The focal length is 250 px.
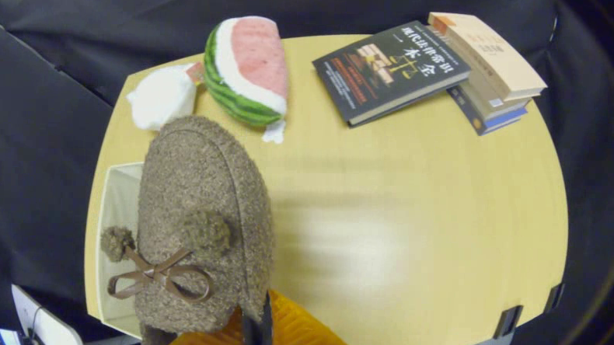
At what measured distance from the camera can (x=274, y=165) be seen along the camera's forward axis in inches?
17.17

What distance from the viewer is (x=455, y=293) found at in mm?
311

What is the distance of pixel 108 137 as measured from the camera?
0.511m

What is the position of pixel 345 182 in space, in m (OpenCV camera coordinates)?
(0.064, 0.019, 0.412)

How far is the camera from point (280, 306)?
0.376ft

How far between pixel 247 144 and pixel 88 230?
0.454 m

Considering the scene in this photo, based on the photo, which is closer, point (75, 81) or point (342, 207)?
point (342, 207)

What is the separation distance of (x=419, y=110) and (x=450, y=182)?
16.9 cm

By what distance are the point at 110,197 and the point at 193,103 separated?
286mm

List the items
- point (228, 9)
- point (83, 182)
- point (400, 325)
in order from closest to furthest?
1. point (400, 325)
2. point (228, 9)
3. point (83, 182)

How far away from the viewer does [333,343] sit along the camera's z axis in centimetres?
7.8

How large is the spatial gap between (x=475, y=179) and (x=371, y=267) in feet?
0.869

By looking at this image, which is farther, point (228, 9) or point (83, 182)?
point (83, 182)

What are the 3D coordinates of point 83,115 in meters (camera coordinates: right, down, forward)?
(-0.851, -0.279, 0.657)

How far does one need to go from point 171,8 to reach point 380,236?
787mm

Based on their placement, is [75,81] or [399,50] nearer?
[399,50]

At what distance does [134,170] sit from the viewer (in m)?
0.299

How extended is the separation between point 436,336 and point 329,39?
0.752 metres

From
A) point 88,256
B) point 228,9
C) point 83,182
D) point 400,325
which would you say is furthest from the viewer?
point 83,182

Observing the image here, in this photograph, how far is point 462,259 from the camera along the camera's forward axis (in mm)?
333

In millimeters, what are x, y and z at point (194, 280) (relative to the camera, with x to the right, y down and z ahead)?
(-46, 53, 88)

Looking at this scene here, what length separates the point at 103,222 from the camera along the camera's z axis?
0.256 metres

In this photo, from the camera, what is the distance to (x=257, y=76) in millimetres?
373
